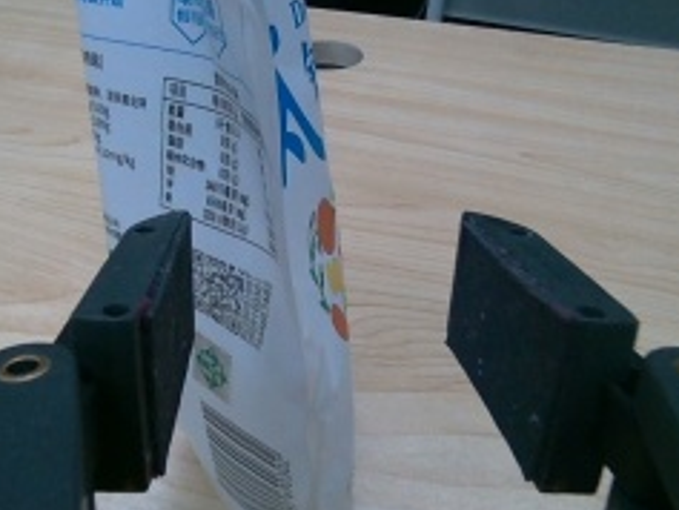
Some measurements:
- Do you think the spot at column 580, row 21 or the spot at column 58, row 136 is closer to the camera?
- the spot at column 58, row 136
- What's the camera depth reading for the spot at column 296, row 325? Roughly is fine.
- 10 cm
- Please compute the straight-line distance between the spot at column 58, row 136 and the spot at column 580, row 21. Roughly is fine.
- 142 cm
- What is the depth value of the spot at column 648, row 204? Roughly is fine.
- 29 cm
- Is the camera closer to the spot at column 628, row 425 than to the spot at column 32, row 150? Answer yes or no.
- yes
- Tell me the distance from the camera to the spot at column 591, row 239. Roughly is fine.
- 27 cm
